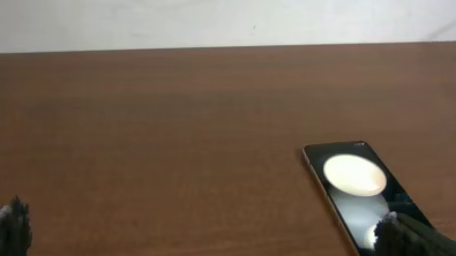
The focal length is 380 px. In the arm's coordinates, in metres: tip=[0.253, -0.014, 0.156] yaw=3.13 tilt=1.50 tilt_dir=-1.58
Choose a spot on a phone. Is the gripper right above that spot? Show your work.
Phone: pixel (365, 194)
Spot straight below the gripper: below the picture
Offset right in the picture ≈ 0.133 m
Offset up in the picture ≈ 0.176 m
Picture right, in the arm's axes = (cos(yaw), sin(yaw)) = (cos(3.13), sin(3.13)) = (-1.000, 0.012)
Picture up, in the arm's axes = (-sin(yaw), cos(yaw)) = (-0.012, -1.000)
Move = offset right × picture right + offset up × picture up = 0.133 × (-1.000, 0.012) + 0.176 × (-0.012, -1.000) = (-0.135, -0.174) m
New position = tip + move = (0.253, -0.014) + (-0.135, -0.174) = (0.118, -0.188) m
Distance to move = √((-0.135)² + (-0.174)²) = 0.220 m
Lined up (within 0.02 m)? 0.220 ≥ 0.02, so no
